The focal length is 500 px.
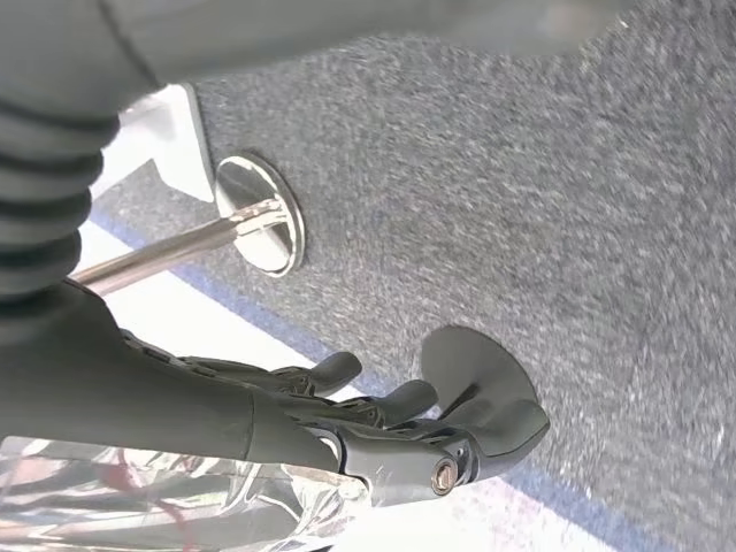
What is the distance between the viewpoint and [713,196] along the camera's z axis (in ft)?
1.88

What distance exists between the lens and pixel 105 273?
1018mm

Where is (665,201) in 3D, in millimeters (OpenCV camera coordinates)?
(391, -98, 617)

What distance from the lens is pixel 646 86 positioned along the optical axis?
58.0 centimetres

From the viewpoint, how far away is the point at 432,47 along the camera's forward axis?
0.77m

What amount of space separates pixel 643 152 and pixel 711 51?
0.436ft

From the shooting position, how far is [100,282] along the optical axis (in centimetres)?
100.8

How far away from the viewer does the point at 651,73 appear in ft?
1.87

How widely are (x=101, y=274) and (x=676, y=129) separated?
3.325 feet

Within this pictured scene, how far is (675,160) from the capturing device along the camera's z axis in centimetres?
58.9

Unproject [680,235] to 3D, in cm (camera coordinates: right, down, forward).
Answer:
(41.5, -5.4, 62.1)

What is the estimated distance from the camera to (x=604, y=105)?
0.62 metres

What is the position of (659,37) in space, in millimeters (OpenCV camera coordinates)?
(342, -280, 550)

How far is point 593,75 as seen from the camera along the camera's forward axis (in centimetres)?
61.9
